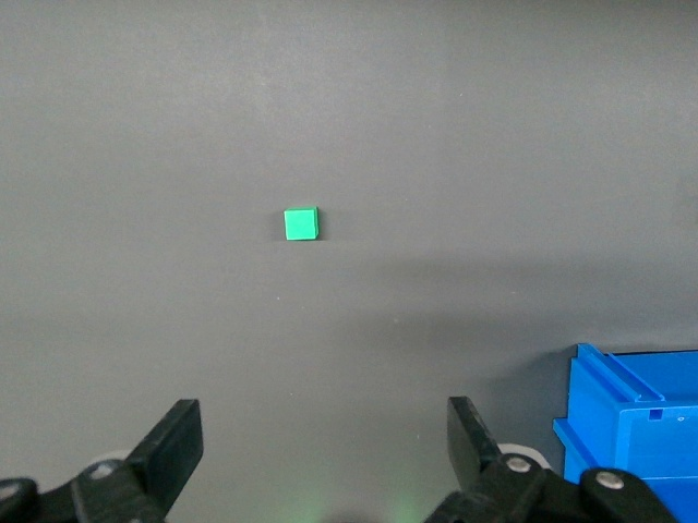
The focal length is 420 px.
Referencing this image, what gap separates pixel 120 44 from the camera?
488mm

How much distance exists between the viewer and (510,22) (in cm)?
46.9

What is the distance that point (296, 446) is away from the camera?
62.5cm

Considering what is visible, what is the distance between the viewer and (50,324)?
1.924ft

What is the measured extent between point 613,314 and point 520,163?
0.240 meters

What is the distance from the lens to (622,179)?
510 mm

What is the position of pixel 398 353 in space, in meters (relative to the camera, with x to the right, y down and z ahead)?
(0.063, 0.120, 0.580)

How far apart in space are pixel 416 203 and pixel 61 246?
18.46 inches

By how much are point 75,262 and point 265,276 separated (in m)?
0.256

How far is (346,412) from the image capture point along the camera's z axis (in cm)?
60.7

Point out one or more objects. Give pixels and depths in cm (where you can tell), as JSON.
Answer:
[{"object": "green cube", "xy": [301, 223], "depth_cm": 51.5}, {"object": "blue bin", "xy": [638, 426]}]

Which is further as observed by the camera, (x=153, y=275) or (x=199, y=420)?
(x=153, y=275)

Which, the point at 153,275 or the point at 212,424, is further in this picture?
the point at 212,424

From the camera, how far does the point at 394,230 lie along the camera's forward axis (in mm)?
536

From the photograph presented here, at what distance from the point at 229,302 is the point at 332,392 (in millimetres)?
192

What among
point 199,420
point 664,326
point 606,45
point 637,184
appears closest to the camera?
point 199,420

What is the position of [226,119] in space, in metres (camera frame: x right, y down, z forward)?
(-0.152, -0.177, 0.507)

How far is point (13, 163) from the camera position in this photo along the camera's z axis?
52.9 centimetres
